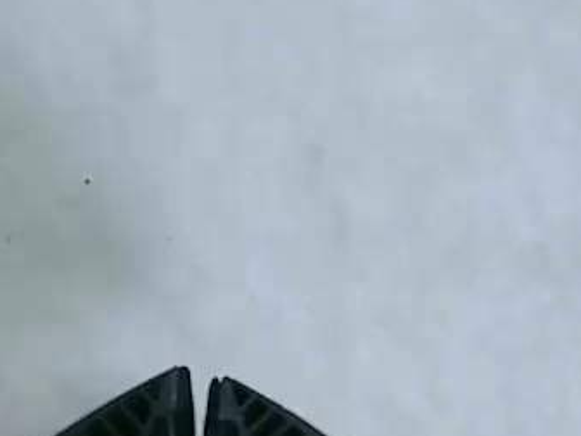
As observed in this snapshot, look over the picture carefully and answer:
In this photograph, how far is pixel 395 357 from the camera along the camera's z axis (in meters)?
0.152

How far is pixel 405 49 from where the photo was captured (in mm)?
133

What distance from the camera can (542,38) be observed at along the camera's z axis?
13.3cm

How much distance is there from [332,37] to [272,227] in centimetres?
3.5

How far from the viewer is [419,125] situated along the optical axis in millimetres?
137

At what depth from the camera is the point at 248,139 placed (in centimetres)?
13.8

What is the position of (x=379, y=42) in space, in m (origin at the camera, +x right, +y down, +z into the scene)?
(0.015, -0.029, 0.133)

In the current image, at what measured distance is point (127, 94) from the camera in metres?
0.135

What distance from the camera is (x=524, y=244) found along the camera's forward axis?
145 mm

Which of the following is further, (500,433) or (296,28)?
(500,433)

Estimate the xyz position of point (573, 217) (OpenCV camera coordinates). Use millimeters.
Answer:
(50, 0, 143)

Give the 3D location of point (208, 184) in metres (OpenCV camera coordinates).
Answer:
(-0.015, -0.006, 0.140)

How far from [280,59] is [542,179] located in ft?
0.165

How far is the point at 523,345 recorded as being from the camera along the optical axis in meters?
0.151

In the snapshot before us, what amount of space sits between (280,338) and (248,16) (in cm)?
6.0

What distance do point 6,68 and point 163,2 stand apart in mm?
29

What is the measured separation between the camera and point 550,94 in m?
0.136

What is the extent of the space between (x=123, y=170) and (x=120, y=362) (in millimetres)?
39

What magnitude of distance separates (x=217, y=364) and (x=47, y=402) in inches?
1.42
